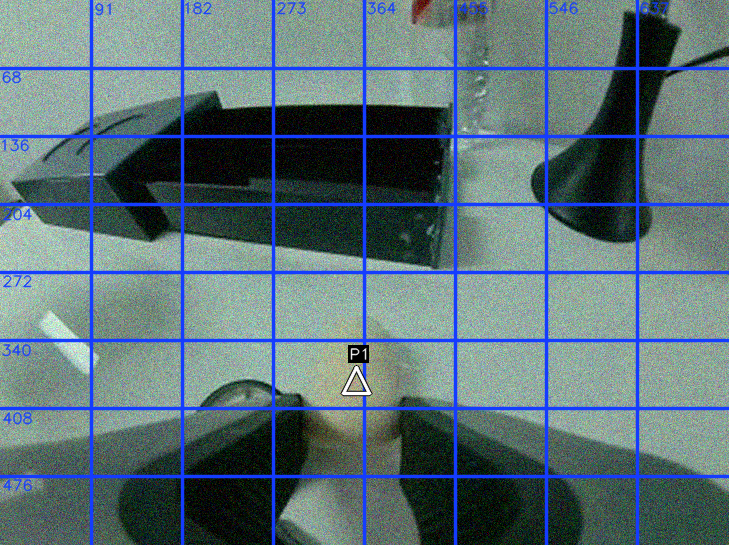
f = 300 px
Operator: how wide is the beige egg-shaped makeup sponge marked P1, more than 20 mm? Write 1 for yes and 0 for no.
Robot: 1
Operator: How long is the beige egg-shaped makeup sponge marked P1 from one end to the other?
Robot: Approximately 52 mm.
